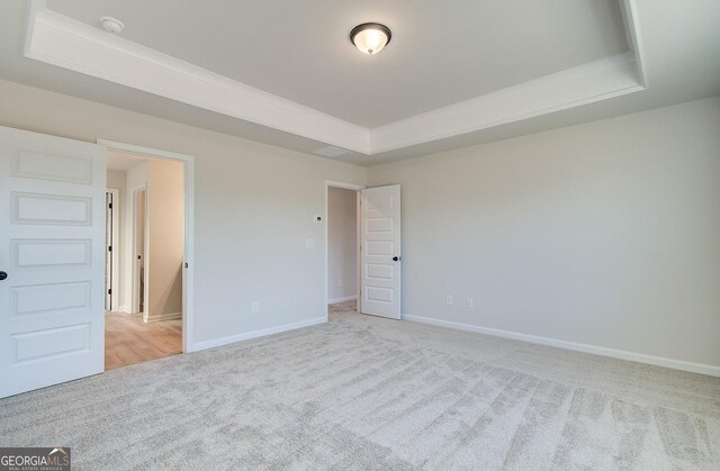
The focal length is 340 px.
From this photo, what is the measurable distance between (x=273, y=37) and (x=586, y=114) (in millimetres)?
3091

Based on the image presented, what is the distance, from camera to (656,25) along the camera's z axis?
2.12 meters

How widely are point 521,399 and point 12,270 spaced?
408 cm

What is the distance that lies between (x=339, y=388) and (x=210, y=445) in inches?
41.5

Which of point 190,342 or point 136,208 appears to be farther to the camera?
point 136,208

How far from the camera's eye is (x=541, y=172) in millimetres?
4023

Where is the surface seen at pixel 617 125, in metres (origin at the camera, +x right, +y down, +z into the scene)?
(2.67, -1.14, 3.53)

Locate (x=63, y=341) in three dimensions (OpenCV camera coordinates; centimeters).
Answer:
(-253, 90, 290)

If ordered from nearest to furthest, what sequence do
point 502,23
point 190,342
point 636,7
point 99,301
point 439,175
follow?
point 636,7 < point 502,23 < point 99,301 < point 190,342 < point 439,175

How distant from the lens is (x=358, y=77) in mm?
3322

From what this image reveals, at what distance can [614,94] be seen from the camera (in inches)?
119

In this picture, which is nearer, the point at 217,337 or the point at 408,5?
the point at 408,5

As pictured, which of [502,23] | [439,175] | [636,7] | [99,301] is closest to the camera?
[636,7]

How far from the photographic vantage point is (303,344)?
4.00m

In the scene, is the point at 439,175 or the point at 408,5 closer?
the point at 408,5

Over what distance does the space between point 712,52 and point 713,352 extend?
8.36 feet

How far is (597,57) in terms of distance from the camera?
118 inches

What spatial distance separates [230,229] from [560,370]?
3808mm

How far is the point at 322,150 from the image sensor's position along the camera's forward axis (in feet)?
15.5

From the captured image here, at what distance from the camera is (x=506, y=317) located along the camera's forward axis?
4289 mm

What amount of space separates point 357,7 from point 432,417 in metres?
2.88

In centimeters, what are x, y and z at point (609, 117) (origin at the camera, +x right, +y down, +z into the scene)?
(260, -123, 355)

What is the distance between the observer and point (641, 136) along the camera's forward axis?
3.41 m
